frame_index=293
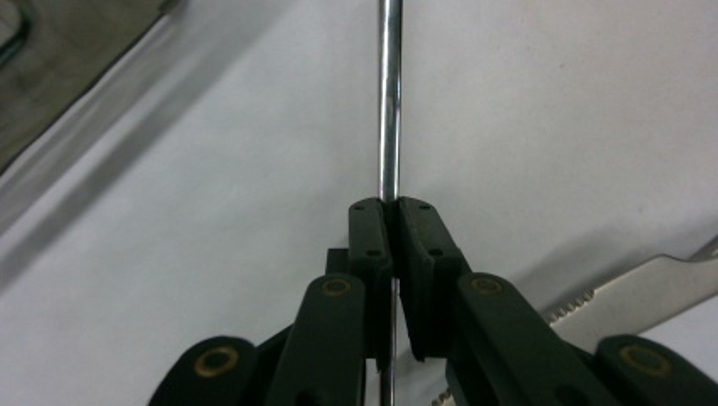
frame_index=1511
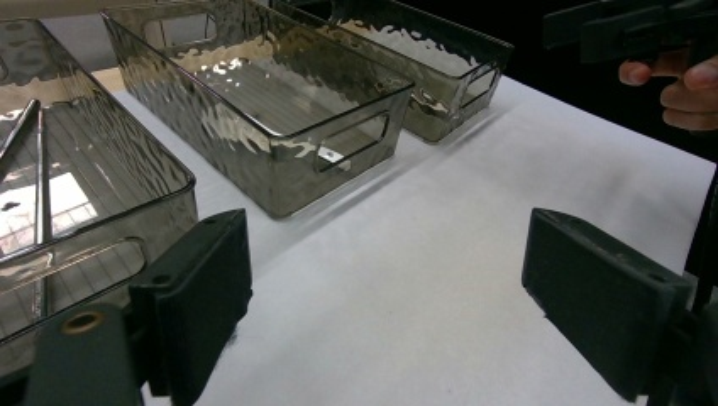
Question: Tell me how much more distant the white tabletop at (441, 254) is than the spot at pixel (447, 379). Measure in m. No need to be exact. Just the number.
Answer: 0.07

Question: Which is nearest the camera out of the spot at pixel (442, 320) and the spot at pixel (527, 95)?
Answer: spot at pixel (442, 320)

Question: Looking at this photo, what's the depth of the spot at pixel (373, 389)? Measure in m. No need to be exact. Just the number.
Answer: 0.20

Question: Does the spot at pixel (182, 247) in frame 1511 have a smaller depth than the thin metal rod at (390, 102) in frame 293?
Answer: Yep.

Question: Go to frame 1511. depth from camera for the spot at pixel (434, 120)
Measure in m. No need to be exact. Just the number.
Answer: 0.37

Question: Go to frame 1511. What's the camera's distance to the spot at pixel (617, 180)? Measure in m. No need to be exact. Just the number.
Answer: 0.40

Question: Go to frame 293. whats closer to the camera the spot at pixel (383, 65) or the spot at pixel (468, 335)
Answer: spot at pixel (468, 335)

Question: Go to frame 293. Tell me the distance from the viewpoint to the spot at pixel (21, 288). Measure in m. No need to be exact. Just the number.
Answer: 0.12

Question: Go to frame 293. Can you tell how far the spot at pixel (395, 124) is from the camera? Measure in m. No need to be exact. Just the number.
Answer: 0.10

